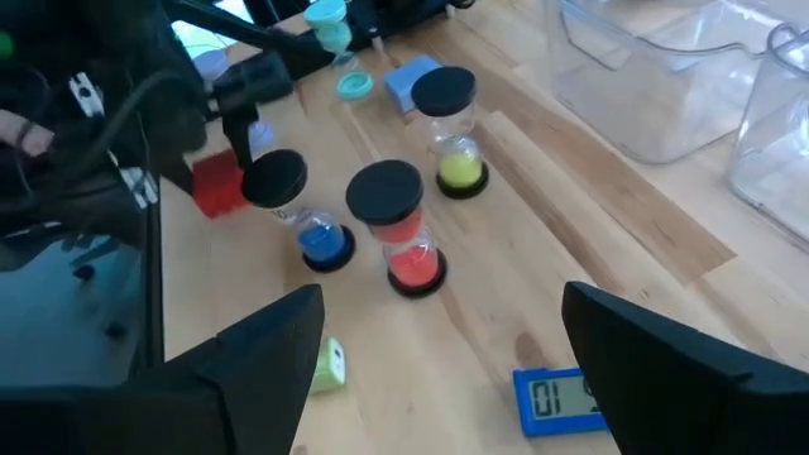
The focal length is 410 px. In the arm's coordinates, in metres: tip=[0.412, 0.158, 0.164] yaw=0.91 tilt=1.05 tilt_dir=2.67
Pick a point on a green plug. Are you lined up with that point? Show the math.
Green plug: at (330, 364)
Where the gripper would land if lowered straight down: (518, 425)
Offset right in the picture: about -0.111 m
Offset up in the picture: about 0.038 m
Picture right, in the arm's axes = (cos(yaw), sin(yaw)) = (cos(0.91), sin(0.91)) = (0.614, 0.790)
Picture up, in the arm's axes = (-sin(yaw), cos(yaw)) = (-0.790, 0.614)
Move = offset right * picture right + offset up * picture up = -0.111 * (0.614, 0.790) + 0.038 * (-0.790, 0.614) = (-0.098, -0.064) m
Goal = tip + move = (0.412, 0.158) + (-0.098, -0.064) = (0.314, 0.094) m
Distance to move = sqrt((-0.098)^2 + (-0.064)^2) = 0.117 m
Lined up (within 0.02 m)? 0.117 >= 0.02, so no
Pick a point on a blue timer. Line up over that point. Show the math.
Blue timer: at (555, 398)
Where the gripper would land if lowered straight down: (518, 425)
Offset right in the picture: about 0.023 m
Offset up in the picture: about 0.013 m
Picture right, in the arm's axes = (cos(yaw), sin(yaw)) = (cos(0.91), sin(0.91)) = (0.614, 0.790)
Picture up, in the arm's axes = (-sin(yaw), cos(yaw)) = (-0.790, 0.614)
Move = offset right * picture right + offset up * picture up = 0.023 * (0.614, 0.790) + 0.013 * (-0.790, 0.614) = (0.004, 0.026) m
Goal = tip + move = (0.412, 0.158) + (0.004, 0.026) = (0.416, 0.184) m
Distance to move = sqrt(0.004^2 + 0.026^2) = 0.026 m
Lined up before moving (within 0.02 m)? 0.026 >= 0.02, so no
